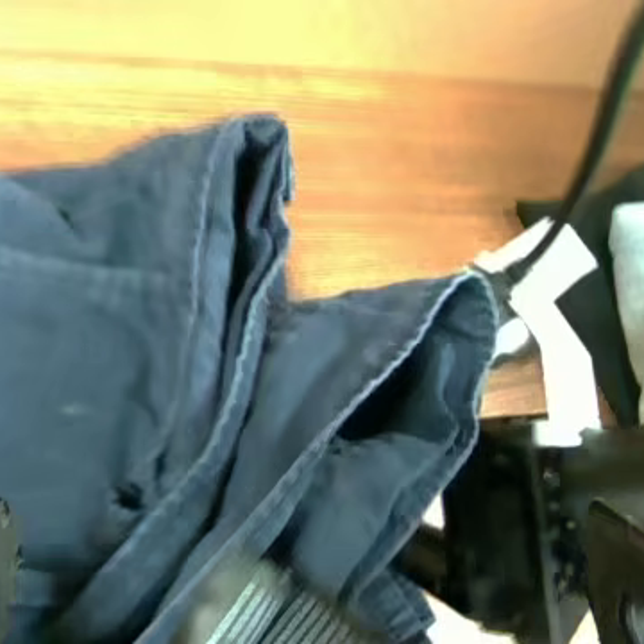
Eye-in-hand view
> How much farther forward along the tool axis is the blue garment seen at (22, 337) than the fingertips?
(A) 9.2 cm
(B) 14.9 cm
B
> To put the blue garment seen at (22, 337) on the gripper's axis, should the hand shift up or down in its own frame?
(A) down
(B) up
A
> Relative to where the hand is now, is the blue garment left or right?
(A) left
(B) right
A
